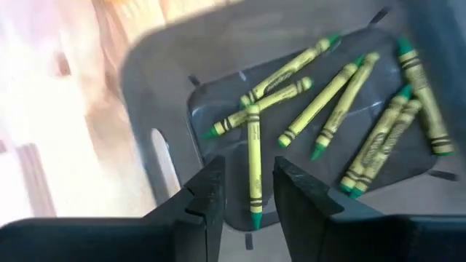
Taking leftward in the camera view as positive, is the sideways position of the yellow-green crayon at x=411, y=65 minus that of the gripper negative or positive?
Negative
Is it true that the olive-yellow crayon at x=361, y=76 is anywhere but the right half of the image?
No
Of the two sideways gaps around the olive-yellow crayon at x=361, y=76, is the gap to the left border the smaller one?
No
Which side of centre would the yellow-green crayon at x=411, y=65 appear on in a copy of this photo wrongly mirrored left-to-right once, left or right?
Left
